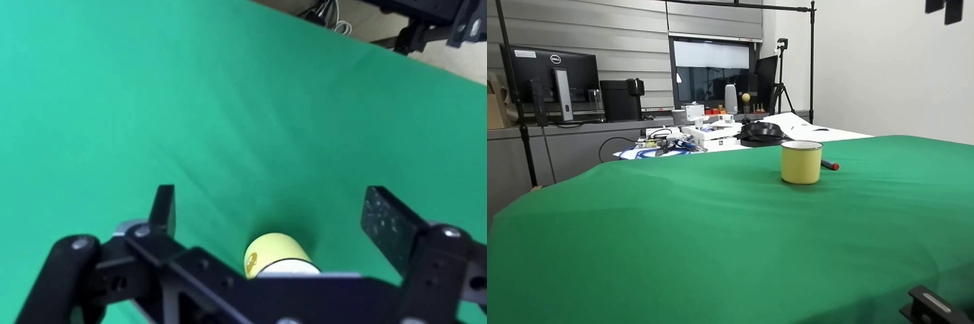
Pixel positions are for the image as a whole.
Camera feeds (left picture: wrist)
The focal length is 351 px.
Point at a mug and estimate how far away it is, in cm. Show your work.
Pixel: (275, 250)
Edge pixels: (244, 256), (305, 252)
Apparent size = sqrt((305 - 244)^2 + (256 - 252)^2) = 61 px
Actual size: about 8.3 cm
Distance from the camera = focal length * actual size / apparent size = 351 * 8.3 / 61 = 47.8 cm
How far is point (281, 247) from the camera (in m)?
0.445
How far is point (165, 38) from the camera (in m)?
0.436
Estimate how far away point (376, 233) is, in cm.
14.8
